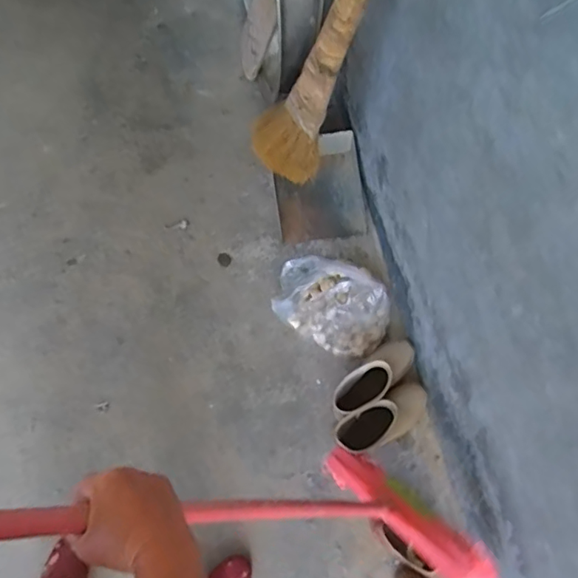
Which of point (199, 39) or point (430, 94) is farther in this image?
point (199, 39)

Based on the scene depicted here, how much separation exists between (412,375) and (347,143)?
2.010 ft

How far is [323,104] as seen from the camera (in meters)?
1.162

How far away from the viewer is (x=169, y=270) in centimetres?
129.5

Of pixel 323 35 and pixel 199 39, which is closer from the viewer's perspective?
pixel 323 35

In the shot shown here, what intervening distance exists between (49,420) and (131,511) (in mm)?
834

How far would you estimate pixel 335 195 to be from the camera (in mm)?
1375

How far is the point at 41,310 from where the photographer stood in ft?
3.981

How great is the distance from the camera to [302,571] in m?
1.042

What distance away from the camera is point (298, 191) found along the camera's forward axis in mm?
1361

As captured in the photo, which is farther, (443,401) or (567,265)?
(443,401)

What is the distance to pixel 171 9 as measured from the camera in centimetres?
167.6

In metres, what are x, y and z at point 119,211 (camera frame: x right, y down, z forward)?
(-0.425, -0.195, 1.357)

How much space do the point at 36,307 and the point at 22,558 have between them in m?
0.515

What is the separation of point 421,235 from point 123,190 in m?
0.775

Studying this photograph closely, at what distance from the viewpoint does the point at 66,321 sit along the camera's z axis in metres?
1.210

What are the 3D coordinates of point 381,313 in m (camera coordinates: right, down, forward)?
(0.199, 0.053, 1.170)

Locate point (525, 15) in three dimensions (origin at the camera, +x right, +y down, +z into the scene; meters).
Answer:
(0.258, -0.297, 0.590)

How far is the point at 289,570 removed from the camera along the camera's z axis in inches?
41.05

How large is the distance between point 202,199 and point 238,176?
11.1 cm

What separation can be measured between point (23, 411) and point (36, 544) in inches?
10.62

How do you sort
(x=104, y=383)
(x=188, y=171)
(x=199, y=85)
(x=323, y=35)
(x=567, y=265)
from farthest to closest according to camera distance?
(x=199, y=85), (x=188, y=171), (x=104, y=383), (x=323, y=35), (x=567, y=265)

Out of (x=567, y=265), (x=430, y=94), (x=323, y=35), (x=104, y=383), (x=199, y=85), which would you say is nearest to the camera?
(x=567, y=265)
